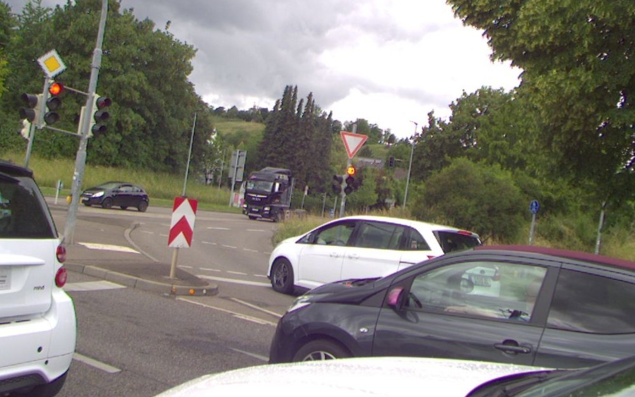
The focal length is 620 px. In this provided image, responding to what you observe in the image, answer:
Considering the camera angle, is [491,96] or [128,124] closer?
[491,96]

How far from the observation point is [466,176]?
28377 mm

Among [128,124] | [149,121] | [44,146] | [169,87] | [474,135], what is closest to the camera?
[474,135]

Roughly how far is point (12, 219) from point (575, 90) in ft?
30.1

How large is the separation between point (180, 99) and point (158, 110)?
144 inches

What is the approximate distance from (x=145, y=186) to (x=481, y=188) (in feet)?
119

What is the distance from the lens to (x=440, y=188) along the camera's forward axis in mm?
28224

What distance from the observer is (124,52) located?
183 feet

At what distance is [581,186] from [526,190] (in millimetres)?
19923

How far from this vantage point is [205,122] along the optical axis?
7159 cm

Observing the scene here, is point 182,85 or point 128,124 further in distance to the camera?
point 182,85

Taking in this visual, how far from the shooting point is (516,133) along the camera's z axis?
35454mm

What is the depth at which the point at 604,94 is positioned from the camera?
1104cm

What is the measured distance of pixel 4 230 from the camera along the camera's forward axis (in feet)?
11.2

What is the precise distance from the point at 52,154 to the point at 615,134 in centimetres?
5009

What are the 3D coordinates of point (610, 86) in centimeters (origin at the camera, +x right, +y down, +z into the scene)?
(492, -182, 1084)

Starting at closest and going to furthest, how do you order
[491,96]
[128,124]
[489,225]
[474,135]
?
[489,225]
[474,135]
[491,96]
[128,124]

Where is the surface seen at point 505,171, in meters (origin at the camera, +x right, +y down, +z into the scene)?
(8.54, -1.22, 29.02)

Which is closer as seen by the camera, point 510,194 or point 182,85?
point 510,194

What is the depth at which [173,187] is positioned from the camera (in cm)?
5999

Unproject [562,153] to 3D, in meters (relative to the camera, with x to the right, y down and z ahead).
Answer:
(4.85, -0.86, 12.75)

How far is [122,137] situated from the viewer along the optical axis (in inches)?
2279

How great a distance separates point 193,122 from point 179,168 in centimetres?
793
